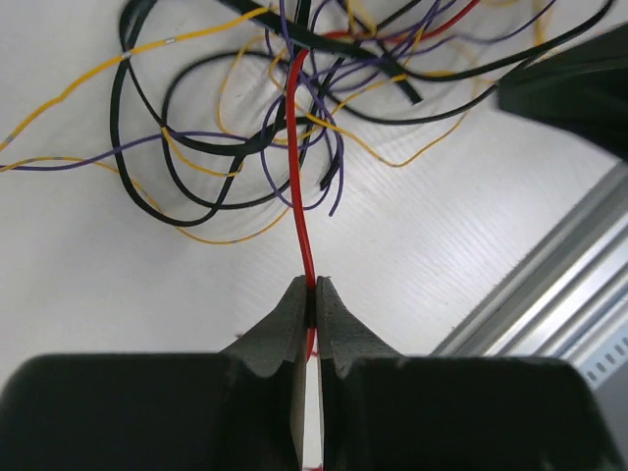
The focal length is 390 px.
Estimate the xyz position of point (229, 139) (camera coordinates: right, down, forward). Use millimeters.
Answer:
(-48, -56, 213)

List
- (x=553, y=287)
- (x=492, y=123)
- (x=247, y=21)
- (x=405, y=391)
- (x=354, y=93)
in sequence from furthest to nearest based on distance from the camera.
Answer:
1. (x=553, y=287)
2. (x=492, y=123)
3. (x=354, y=93)
4. (x=247, y=21)
5. (x=405, y=391)

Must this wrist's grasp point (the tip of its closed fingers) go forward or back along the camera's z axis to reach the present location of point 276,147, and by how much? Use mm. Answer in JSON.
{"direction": "forward", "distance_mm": 70}

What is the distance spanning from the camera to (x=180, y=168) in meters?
0.21

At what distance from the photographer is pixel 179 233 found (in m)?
0.22

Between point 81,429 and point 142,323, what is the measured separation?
0.23 meters

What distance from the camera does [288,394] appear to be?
60 millimetres

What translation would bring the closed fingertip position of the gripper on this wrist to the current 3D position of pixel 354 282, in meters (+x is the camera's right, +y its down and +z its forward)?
(0.028, 0.010, 0.111)

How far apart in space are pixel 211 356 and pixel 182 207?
0.20 meters

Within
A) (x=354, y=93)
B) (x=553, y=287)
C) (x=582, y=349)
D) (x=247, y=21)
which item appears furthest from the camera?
(x=582, y=349)

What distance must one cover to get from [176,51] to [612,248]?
335 millimetres

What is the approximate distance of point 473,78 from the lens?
9.01 inches

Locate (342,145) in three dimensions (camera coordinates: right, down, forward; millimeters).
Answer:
(16, -56, 226)

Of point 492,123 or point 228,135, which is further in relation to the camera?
point 492,123

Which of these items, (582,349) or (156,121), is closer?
(156,121)

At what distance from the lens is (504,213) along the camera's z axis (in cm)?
26.6

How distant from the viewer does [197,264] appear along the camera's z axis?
0.764ft

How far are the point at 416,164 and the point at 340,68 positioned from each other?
0.243 ft

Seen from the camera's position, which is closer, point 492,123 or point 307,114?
point 307,114

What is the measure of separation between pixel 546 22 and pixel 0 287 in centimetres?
35.1

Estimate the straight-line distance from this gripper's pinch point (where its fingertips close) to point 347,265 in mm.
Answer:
107

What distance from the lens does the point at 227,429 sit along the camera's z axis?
0.04 meters

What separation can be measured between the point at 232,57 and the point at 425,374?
0.20 m

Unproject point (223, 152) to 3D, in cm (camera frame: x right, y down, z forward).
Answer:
(-5.1, -4.8, 20.9)

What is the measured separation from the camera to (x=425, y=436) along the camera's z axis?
0.096 feet

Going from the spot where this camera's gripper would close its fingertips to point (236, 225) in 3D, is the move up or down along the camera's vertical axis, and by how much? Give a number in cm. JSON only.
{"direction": "up", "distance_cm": 2.7}

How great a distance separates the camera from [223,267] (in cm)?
23.7
